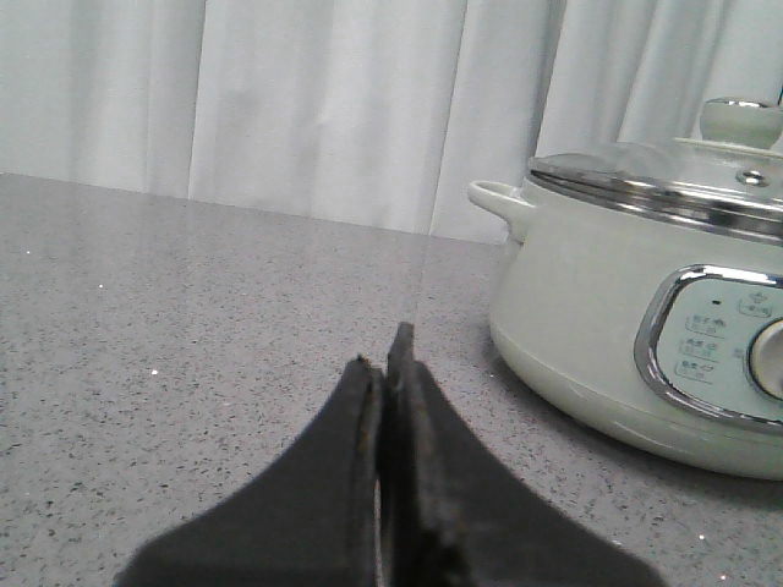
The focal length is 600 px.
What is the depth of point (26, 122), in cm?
75.7
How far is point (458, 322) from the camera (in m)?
0.49
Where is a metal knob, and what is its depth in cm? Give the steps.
Position in the image: (765, 349)
Edge pixels: (766, 327), (766, 391)
Apparent size = 391 − 327 = 64 px
Actual size ≈ 3.0 cm
Depth = focal length × actual size ÷ apparent size = 600 × 3.0 ÷ 64 = 28.1 cm
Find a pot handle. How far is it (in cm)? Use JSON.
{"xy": [498, 198], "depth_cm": 37.1}
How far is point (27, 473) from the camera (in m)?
0.25
